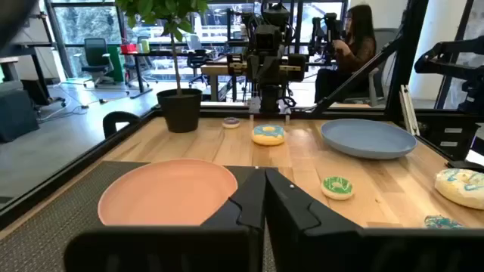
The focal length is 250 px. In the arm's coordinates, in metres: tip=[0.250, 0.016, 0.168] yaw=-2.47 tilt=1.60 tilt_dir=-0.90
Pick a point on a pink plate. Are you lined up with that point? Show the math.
Pink plate: at (172, 192)
Spot straight below the gripper: below the image
Gap right in the image ≈ -0.127 m
Gap up in the image ≈ 0.244 m
Image right, in the arm's axes = (cos(yaw), sin(yaw)) = (cos(-2.47), sin(-2.47)) = (-0.783, -0.622)
Image up, in the arm's axes = (-sin(yaw), cos(yaw)) = (0.622, -0.783)
Move = gap right * image right + gap up * image up = -0.127 * (-0.783, -0.622) + 0.244 * (0.622, -0.783) = (0.251, -0.112) m
New position = tip + move = (0.250, 0.016) + (0.251, -0.112) = (0.501, -0.096) m
Length of the move = sqrt(0.251^2 + (-0.112)^2) = 0.275 m
Lined up (within 0.02 m)? 0.275 >= 0.02, so no
